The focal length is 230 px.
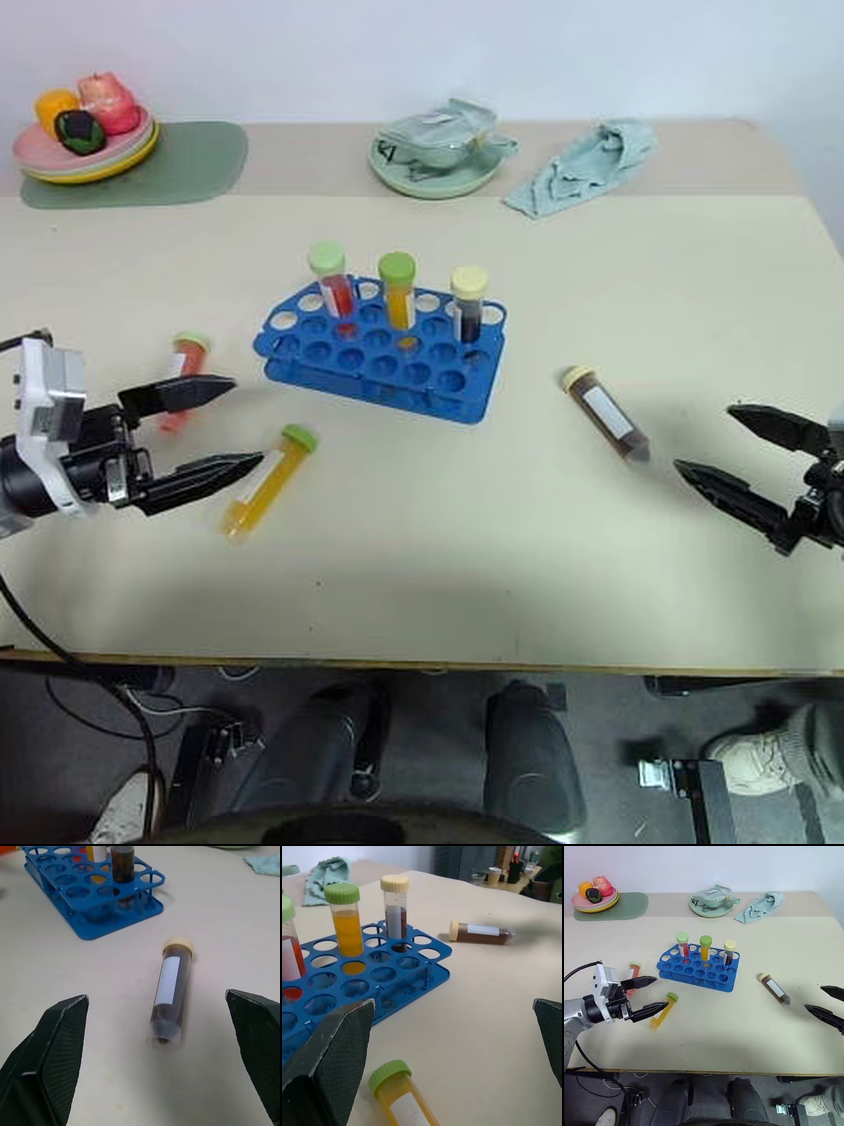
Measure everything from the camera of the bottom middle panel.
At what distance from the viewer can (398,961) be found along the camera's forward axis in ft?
0.90

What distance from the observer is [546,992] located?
298mm

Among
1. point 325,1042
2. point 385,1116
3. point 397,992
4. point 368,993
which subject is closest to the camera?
point 325,1042

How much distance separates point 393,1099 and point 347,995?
0.11m

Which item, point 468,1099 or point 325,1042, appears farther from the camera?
point 468,1099

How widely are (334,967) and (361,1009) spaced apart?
7.26 inches

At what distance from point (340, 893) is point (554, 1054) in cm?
22.5

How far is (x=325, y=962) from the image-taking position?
0.32 metres

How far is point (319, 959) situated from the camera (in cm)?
31.9

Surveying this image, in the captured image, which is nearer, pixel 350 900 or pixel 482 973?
pixel 350 900

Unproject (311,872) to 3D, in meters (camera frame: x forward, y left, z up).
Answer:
(0.672, 0.314, 0.327)

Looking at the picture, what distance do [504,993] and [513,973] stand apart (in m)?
0.05

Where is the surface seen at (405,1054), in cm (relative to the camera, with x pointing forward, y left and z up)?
(22.0, 1.5, -6.5)

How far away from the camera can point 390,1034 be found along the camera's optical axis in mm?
240

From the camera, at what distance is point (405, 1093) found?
6.76 inches

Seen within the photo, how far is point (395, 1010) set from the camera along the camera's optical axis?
0.26 metres

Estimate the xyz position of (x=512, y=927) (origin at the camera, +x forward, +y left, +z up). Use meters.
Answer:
(0.461, -0.184, 0.120)

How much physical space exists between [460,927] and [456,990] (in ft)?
0.47

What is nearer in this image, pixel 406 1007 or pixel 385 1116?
pixel 385 1116

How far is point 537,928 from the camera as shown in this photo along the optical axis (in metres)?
0.46

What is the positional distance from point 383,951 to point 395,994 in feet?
0.18

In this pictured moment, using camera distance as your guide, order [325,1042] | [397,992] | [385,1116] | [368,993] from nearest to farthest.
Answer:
[325,1042]
[385,1116]
[368,993]
[397,992]

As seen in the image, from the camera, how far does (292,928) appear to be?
214 millimetres
